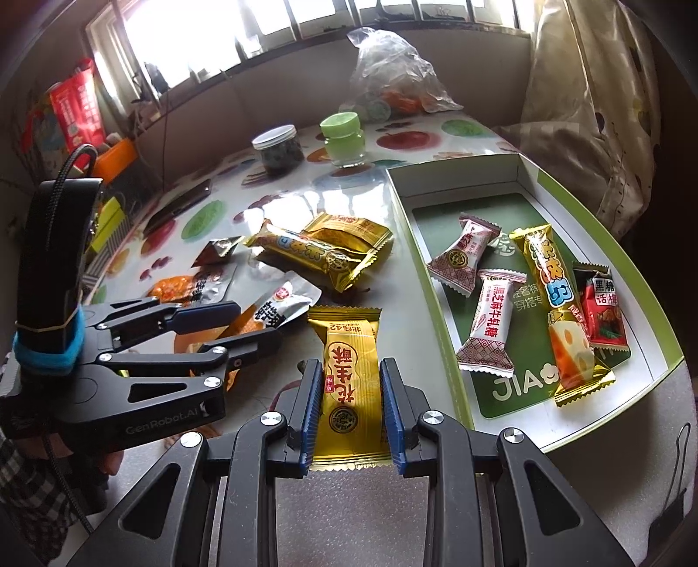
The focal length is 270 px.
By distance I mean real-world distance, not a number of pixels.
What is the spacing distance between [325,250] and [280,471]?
6.13 inches

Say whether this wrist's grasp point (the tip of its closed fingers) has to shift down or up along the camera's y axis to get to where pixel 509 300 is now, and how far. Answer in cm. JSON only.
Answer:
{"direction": "up", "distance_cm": 3.4}

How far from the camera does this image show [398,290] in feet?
0.608

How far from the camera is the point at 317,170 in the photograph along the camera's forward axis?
34.3 centimetres

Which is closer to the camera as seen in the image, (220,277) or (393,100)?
(220,277)

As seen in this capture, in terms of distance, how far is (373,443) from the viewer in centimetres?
9.3

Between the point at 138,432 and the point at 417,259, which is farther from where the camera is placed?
the point at 417,259

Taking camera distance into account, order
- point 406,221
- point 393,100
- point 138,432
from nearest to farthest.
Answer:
1. point 138,432
2. point 406,221
3. point 393,100

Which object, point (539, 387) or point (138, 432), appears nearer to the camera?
point (138, 432)

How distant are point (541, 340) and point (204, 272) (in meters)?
0.298

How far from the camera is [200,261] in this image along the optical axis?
0.248 m

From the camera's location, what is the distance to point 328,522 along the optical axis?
0.330ft

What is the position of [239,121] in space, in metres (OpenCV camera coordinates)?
(-0.267, -0.432, 0.520)

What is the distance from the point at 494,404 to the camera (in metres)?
0.117

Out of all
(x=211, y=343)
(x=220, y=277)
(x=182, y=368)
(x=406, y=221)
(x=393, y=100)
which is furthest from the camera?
(x=393, y=100)

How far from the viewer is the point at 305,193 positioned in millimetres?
305

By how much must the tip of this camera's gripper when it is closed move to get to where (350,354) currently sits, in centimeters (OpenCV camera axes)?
(0.0, -1.1, -1.4)

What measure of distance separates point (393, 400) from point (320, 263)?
4.97 inches

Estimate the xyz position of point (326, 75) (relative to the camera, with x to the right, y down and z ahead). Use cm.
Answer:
(-4.9, -50.0, 45.4)

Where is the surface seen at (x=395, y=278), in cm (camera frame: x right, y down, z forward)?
(3.4, -1.3, 19.3)

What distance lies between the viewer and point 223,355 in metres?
0.120

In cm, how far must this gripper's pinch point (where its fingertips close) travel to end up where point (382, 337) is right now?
4.4

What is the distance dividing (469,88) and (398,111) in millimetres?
248

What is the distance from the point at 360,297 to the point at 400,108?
436 mm

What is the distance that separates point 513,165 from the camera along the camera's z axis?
0.705ft

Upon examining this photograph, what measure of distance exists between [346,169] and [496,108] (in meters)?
0.512

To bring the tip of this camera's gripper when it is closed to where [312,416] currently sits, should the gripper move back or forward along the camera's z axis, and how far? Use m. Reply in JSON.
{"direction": "back", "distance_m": 0.044}
